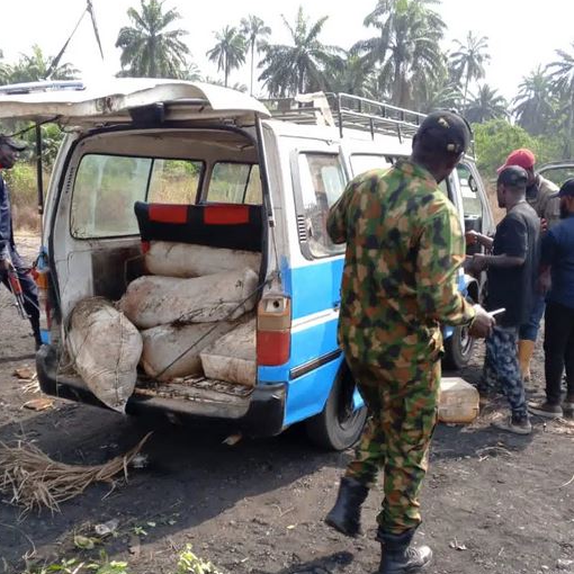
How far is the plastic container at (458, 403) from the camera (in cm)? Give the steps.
Opposite edges: (458, 377), (458, 424)
Real size ≈ 34.8 cm
Apparent size = 424 - 377 = 47 px
Focal length ≈ 640 px
Depth = focal length · real size / apparent size = 640 · 34.8 / 47 = 473.9 cm
